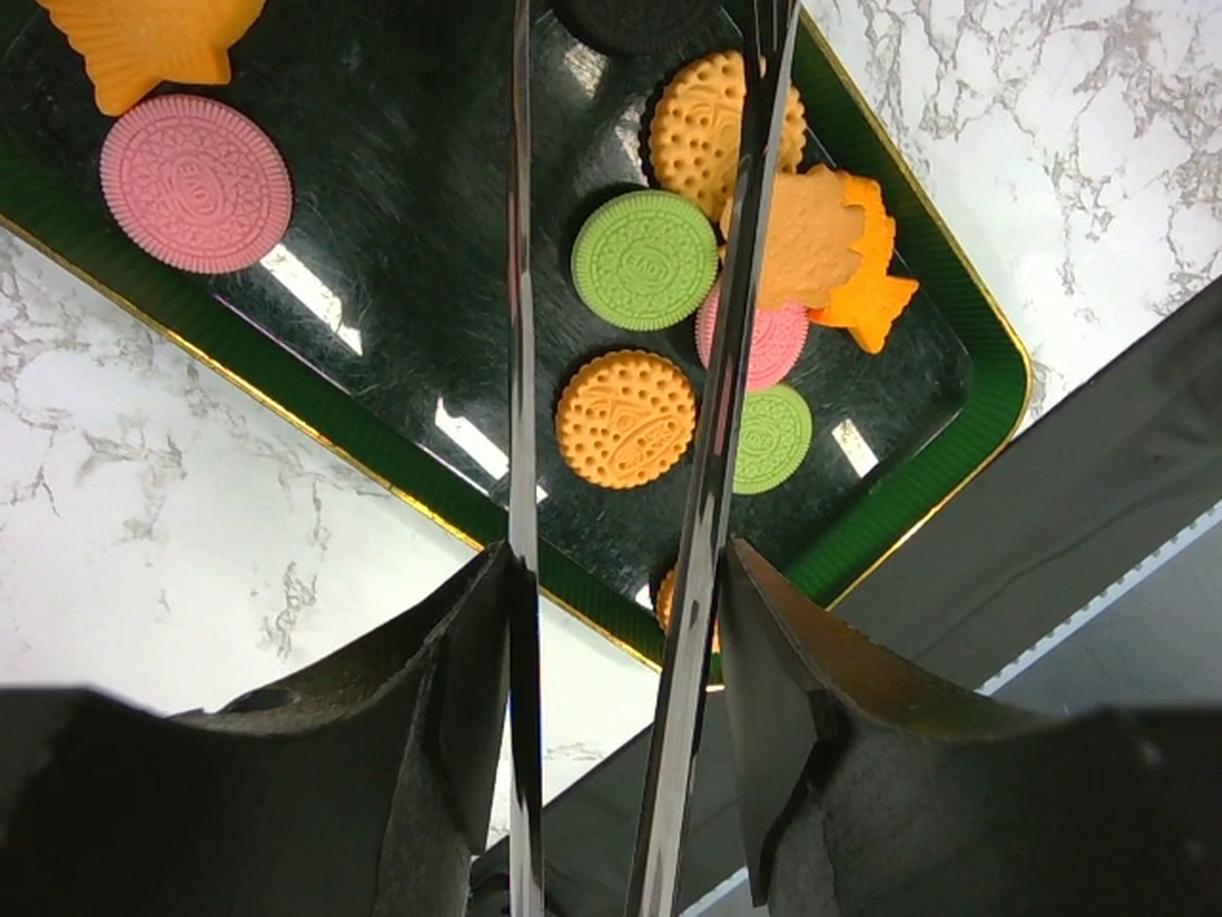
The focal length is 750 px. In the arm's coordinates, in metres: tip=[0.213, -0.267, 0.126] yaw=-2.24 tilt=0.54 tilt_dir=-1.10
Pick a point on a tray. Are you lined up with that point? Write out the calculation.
Tray: at (371, 329)
Going straight down, the gripper lands at: (536, 390)
Offset right in the image ≈ -0.050 m
Offset up in the image ≈ 0.024 m
Image right, in the arm's axes = (cos(yaw), sin(yaw)) = (cos(-2.24), sin(-2.24)) = (-0.620, -0.784)
Image up, in the arm's axes = (-sin(yaw), cos(yaw)) = (0.784, -0.620)
Move = offset right · image right + offset up · image up = -0.050 · (-0.620, -0.784) + 0.024 · (0.784, -0.620) = (0.050, 0.024) m
New position = tip + move = (0.213, -0.267) + (0.050, 0.024) = (0.263, -0.243) m
Length of the move = √(0.050² + 0.024²) = 0.055 m
Lined up (within 0.02 m)? 0.055 ≥ 0.02, so no
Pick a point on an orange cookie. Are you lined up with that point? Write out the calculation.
Orange cookie: at (625, 419)
Going straight down, the gripper lands at: (536, 390)
Offset right in the image ≈ 0.028 m
Offset up in the image ≈ -0.010 m
Image right, in the arm's axes = (cos(yaw), sin(yaw)) = (cos(-2.24), sin(-2.24)) = (-0.620, -0.784)
Image up, in the arm's axes = (-sin(yaw), cos(yaw)) = (0.784, -0.620)
Move = offset right · image right + offset up · image up = 0.028 · (-0.620, -0.784) + (-0.010) · (0.784, -0.620) = (-0.025, -0.016) m
New position = tip + move = (0.213, -0.267) + (-0.025, -0.016) = (0.188, -0.283) m
Length of the move = √((-0.025)² + (-0.016)²) = 0.030 m
Lined up (within 0.02 m)? 0.030 ≥ 0.02, so no
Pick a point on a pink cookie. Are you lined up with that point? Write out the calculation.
Pink cookie: at (197, 190)
Going straight down, the gripper lands at: (536, 390)
Offset right in the image ≈ -0.088 m
Offset up in the image ≈ 0.066 m
Image right, in the arm's axes = (cos(yaw), sin(yaw)) = (cos(-2.24), sin(-2.24)) = (-0.620, -0.784)
Image up, in the arm's axes = (-sin(yaw), cos(yaw)) = (0.784, -0.620)
Move = offset right · image right + offset up · image up = -0.088 · (-0.620, -0.784) + 0.066 · (0.784, -0.620) = (0.106, 0.028) m
New position = tip + move = (0.213, -0.267) + (0.106, 0.028) = (0.319, -0.239) m
Length of the move = √(0.106² + 0.028²) = 0.110 m
Lined up (within 0.02 m)? 0.110 ≥ 0.02, so no
